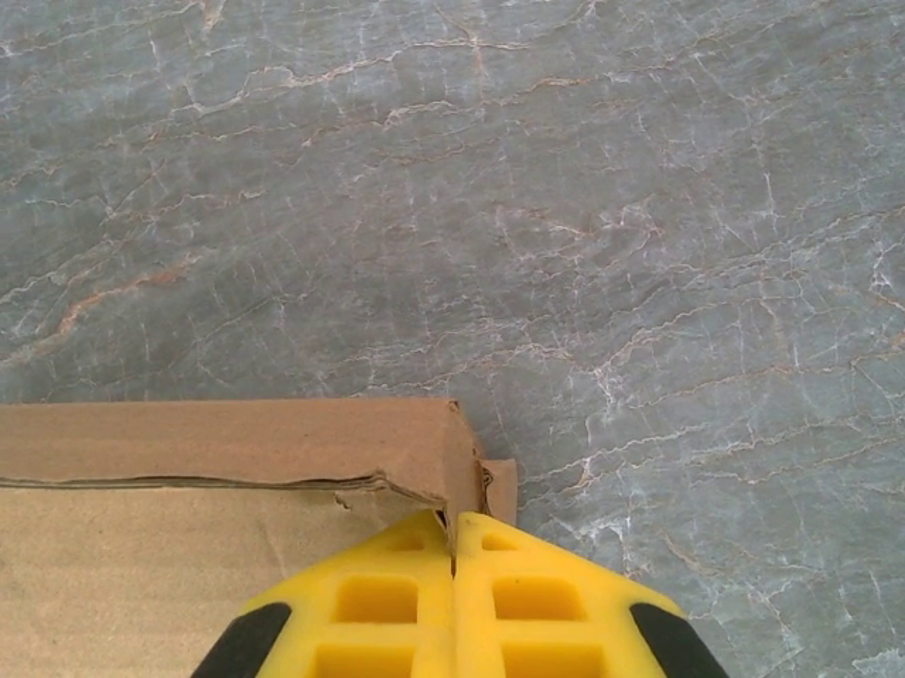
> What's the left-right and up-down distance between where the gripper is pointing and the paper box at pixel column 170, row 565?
Translate 8.4 cm left and 5.7 cm down.
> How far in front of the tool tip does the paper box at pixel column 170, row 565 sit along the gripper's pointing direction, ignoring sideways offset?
4.5 cm ahead.
